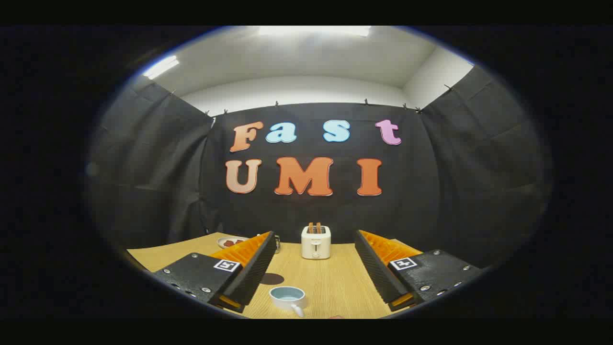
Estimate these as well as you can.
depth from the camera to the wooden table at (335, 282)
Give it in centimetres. about 43.8 centimetres
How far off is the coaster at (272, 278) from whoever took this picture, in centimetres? about 46.7 centimetres
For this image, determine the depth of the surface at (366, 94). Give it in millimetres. about 1256 millimetres
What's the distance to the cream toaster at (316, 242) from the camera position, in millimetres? about 626 millimetres
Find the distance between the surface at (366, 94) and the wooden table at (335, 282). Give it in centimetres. about 167.4 centimetres
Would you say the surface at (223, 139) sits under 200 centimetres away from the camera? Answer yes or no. yes
